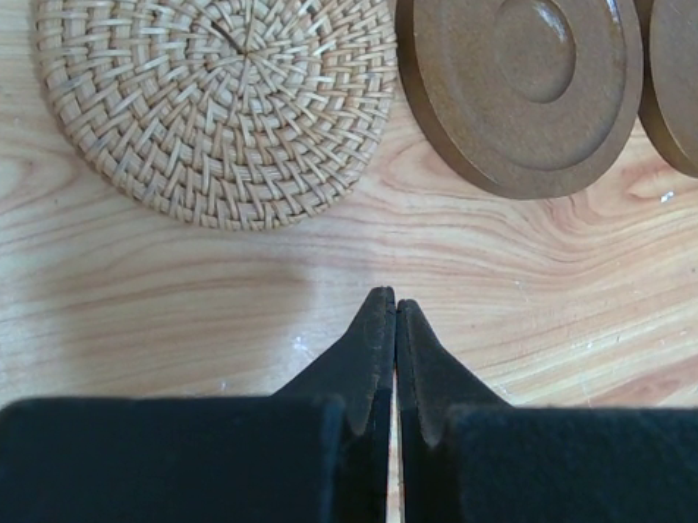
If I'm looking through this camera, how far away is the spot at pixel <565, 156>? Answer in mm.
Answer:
In this image, the depth of the spot at pixel <565, 156> is roughly 207 mm.
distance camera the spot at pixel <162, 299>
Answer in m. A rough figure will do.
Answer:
From where the picture was taken, the spot at pixel <162, 299> is about 0.16 m away.
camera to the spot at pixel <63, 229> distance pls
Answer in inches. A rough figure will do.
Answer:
The spot at pixel <63, 229> sits 6 in from the camera.
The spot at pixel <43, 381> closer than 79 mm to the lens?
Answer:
no
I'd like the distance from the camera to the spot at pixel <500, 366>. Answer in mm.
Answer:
From the viewpoint of this photo, the spot at pixel <500, 366> is 213 mm away.
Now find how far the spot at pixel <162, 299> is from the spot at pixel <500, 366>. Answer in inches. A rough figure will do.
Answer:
The spot at pixel <500, 366> and the spot at pixel <162, 299> are 5 in apart.
